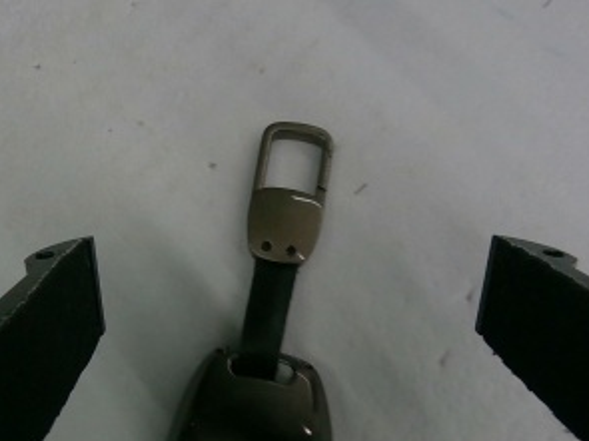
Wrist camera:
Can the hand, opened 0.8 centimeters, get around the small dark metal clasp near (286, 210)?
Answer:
No
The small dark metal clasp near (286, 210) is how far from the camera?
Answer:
11.8 centimeters
